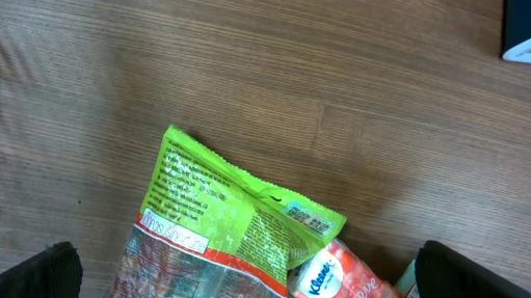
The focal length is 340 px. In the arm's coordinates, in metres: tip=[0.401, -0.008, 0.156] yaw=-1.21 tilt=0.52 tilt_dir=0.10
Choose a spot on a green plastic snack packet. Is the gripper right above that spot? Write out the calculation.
Green plastic snack packet: pixel (230, 228)
Where the gripper would land: (219, 200)
Offset right in the image ≈ 0.008 m
Offset up in the image ≈ -0.018 m
Image right, in the arm's axes = (cos(yaw), sin(yaw)) = (cos(-1.21), sin(-1.21)) = (0.353, -0.936)
Image up, in the arm's axes = (-sin(yaw), cos(yaw)) = (0.936, 0.353)
Move = offset right · image right + offset up · image up = 0.008 · (0.353, -0.936) + (-0.018) · (0.936, 0.353) = (-0.014, -0.014) m
Target = tip + move = (0.401, -0.008) + (-0.014, -0.014) = (0.387, -0.022) m
Length of the move = √((-0.014)² + (-0.014)²) = 0.01980 m
Lined up (within 0.02 m)? 0.01980 < 0.02, so yes
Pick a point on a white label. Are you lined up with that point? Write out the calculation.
White label: pixel (319, 281)
Where the gripper would land: (219, 200)
Offset right in the image ≈ 0.075 m
Offset up in the image ≈ -0.061 m
Image right, in the arm's axes = (cos(yaw), sin(yaw)) = (cos(-1.21), sin(-1.21)) = (0.353, -0.936)
Image up, in the arm's axes = (-sin(yaw), cos(yaw)) = (0.936, 0.353)
Move = offset right · image right + offset up · image up = 0.075 · (0.353, -0.936) + (-0.061) · (0.936, 0.353) = (-0.031, -0.092) m
Target = tip + move = (0.401, -0.008) + (-0.031, -0.092) = (0.370, -0.100) m
Length of the move = √((-0.031)² + (-0.092)²) = 0.097 m
Lined up (within 0.02 m)? 0.097 ≥ 0.02, so no
